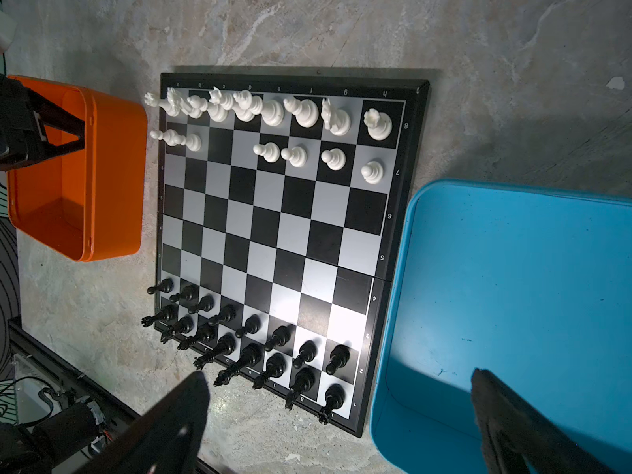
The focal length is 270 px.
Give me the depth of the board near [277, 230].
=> About 25.4 cm.
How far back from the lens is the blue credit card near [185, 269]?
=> Can't see any blue credit card.
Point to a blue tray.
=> [563, 287]
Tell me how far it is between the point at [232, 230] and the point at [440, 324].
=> About 20.9 cm.
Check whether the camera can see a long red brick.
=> No.
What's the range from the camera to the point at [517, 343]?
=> About 18.5 cm.
